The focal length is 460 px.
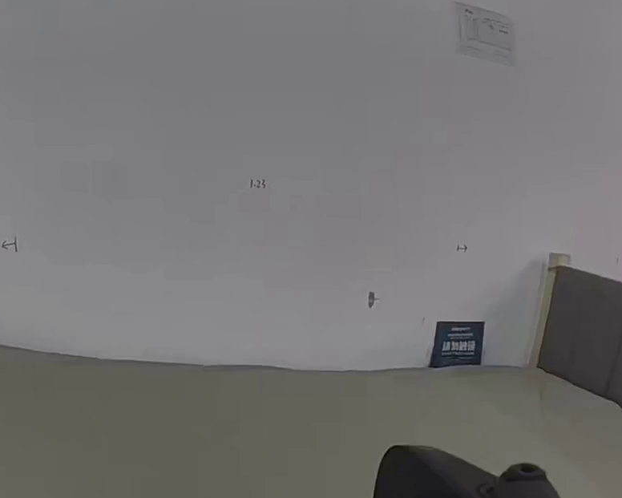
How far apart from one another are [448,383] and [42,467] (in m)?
0.972

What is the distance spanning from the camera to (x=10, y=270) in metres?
0.999

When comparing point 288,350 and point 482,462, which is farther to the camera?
point 288,350

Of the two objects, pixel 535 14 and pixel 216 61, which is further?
pixel 535 14

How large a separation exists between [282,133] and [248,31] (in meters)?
0.281

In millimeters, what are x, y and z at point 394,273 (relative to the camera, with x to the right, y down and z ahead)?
(234, 67, 1262)

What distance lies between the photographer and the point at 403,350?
4.264 ft

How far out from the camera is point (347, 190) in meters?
1.197

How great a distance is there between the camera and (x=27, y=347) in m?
1.034

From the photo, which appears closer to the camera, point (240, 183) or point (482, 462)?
point (482, 462)

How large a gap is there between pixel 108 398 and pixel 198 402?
7.36 inches

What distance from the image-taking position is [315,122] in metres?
1.154

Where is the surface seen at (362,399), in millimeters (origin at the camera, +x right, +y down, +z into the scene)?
(128, 338, 1008)

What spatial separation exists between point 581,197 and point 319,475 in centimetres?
126.8

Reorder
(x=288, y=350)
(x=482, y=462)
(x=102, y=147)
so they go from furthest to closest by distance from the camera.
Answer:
(x=288, y=350) → (x=102, y=147) → (x=482, y=462)

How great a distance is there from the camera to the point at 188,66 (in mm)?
1055

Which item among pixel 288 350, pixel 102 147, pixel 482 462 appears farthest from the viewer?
pixel 288 350

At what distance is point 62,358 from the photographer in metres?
0.966

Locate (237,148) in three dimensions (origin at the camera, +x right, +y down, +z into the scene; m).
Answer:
(-0.177, -0.251, 1.112)

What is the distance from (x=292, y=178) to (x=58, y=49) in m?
0.698

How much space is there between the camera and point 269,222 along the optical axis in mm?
1155

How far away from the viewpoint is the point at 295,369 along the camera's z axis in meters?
1.148

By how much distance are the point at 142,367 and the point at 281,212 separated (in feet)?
1.707
